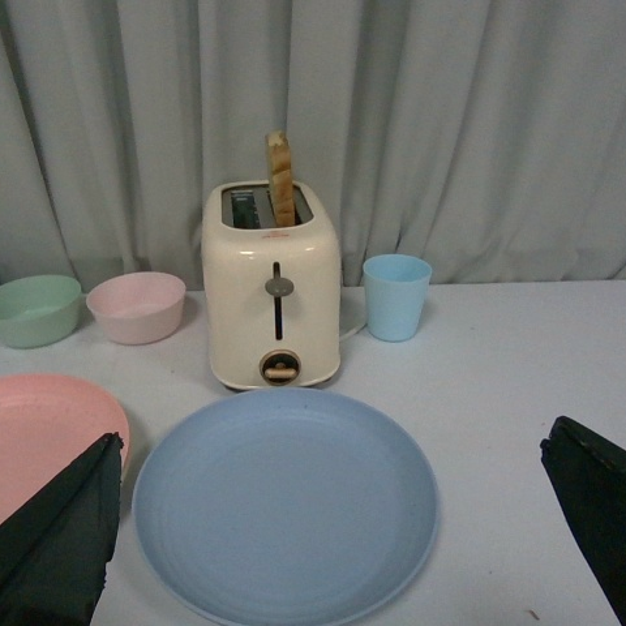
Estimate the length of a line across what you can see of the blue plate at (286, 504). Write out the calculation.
True size ≈ 22.3 cm
Opposite edges: (132, 507), (437, 507)
Apparent size = 437 − 132 = 305 px
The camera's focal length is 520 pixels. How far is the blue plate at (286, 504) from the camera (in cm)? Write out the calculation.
Distance = focal length × true size / apparent size = 520 × 22.3 / 305 = 38.0 cm
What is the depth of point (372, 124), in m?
0.603
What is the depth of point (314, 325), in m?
0.488
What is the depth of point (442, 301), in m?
0.675
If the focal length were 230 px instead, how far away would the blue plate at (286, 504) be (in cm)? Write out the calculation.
Distance = focal length × true size / apparent size = 230 × 22.3 / 305 = 16.8 cm
